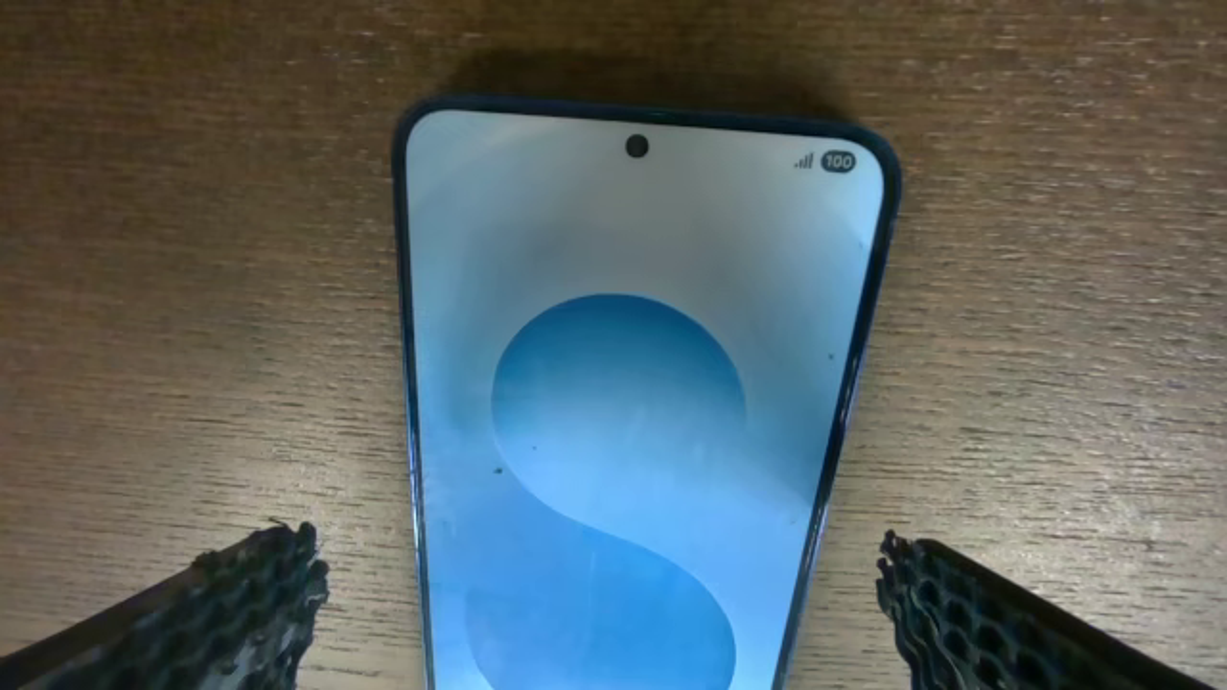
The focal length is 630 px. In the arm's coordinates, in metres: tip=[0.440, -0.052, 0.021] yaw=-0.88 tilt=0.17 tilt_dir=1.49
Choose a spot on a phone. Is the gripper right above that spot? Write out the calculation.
Phone: at (641, 246)
Going straight down, the gripper lands at: (622, 494)
Error right in the picture ≈ 0.001 m
Error up in the picture ≈ 0.046 m
Picture right, in the arm's axes = (cos(yaw), sin(yaw)) = (cos(-0.88), sin(-0.88)) = (0.637, -0.771)
Picture up, in the arm's axes = (-sin(yaw), cos(yaw)) = (0.771, 0.637)
Move = error right × picture right + error up × picture up = 0.001 × (0.637, -0.771) + 0.046 × (0.771, 0.637) = (0.036, 0.029) m
New position = tip + move = (0.440, -0.052) + (0.036, 0.029) = (0.476, -0.023) m
Length of the move = √(0.036² + 0.029²) = 0.046 m
Lined up (within 0.02 m)? 0.046 ≥ 0.02, so no
